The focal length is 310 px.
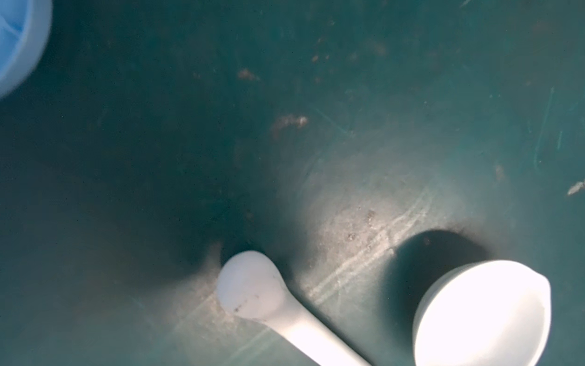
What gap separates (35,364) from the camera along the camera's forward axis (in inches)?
4.93

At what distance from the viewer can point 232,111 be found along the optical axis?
121mm

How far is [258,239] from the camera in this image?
13.1cm

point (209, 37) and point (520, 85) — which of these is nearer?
point (209, 37)

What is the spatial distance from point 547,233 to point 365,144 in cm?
10.3

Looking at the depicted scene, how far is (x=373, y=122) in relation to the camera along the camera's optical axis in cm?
13.0

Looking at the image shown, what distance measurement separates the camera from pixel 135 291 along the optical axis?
0.127m

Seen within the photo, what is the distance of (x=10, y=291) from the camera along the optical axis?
0.120 metres

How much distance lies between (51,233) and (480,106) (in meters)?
0.179

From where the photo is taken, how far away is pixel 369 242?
139 millimetres

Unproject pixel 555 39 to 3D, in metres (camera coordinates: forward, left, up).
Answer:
(0.135, -0.108, 0.054)

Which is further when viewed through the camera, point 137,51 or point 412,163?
point 412,163

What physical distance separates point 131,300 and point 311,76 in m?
0.112

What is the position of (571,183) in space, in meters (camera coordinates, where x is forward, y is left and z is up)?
(0.148, -0.131, -0.001)

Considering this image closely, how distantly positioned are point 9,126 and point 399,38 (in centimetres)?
14.5

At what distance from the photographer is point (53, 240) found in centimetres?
11.9

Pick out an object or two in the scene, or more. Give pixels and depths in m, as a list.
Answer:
- worktop (331,52): 0.123 m
- pestle (284,318): 0.127 m
